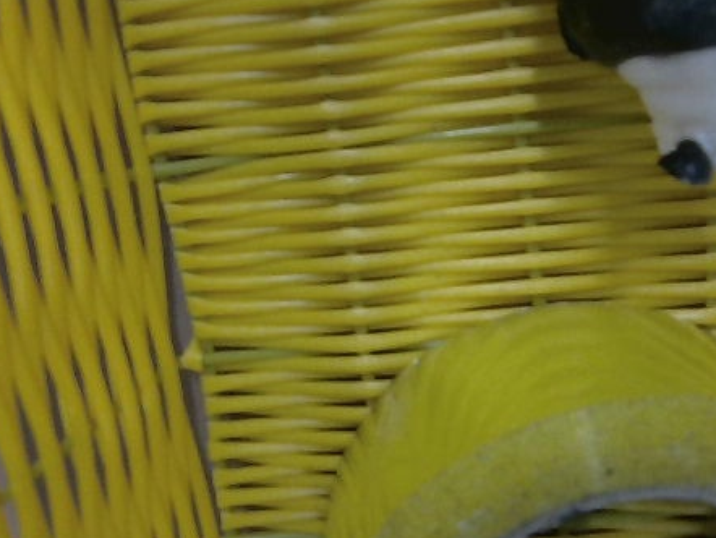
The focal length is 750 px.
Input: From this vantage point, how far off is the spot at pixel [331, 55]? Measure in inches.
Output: 5.7 in
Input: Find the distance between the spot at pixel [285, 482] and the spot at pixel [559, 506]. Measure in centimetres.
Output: 7.1 cm
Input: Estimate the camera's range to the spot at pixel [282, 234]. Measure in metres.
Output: 0.156 m
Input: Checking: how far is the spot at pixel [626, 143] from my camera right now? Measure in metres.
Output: 0.151 m
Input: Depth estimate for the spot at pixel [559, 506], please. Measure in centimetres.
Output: 11.8 cm
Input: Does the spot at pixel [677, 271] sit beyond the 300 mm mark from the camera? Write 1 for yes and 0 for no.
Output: 0
